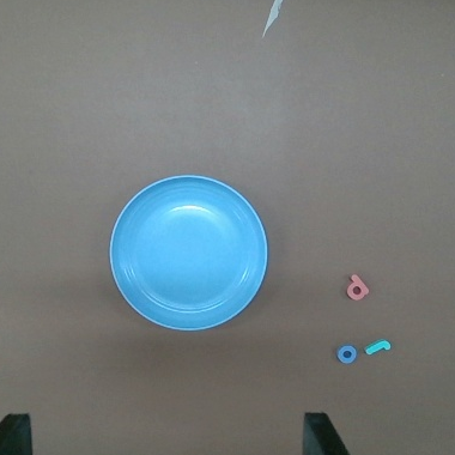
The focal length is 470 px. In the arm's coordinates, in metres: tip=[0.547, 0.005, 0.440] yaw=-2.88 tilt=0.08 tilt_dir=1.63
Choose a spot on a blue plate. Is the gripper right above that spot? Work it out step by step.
Blue plate: at (189, 248)
Where the gripper would land: (195, 238)
Gap right in the image: about -0.009 m
Gap up in the image: about -0.013 m
Image right, in the arm's axes = (cos(yaw), sin(yaw)) = (cos(-2.88), sin(-2.88)) = (-0.966, -0.259)
Image up, in the arm's axes = (-sin(yaw), cos(yaw)) = (0.259, -0.966)
Move = gap right * image right + gap up * image up = -0.009 * (-0.966, -0.259) + (-0.013) * (0.259, -0.966) = (0.005, 0.015) m
Goal = tip + move = (0.547, 0.005) + (0.005, 0.015) = (0.552, 0.020) m
Distance to move = sqrt(0.005^2 + 0.015^2) = 0.016 m
Lined up (within 0.02 m)? 0.016 < 0.02, so yes
